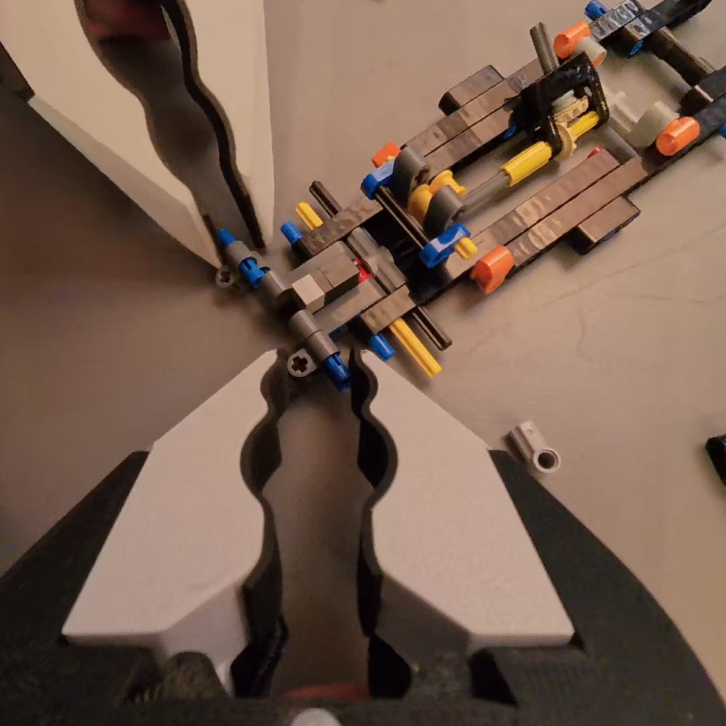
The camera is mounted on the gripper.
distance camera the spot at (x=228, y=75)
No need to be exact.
14 cm
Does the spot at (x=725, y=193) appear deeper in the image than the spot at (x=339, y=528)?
yes
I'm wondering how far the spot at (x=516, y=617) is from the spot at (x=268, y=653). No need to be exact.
9 cm
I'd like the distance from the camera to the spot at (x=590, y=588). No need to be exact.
7 cm
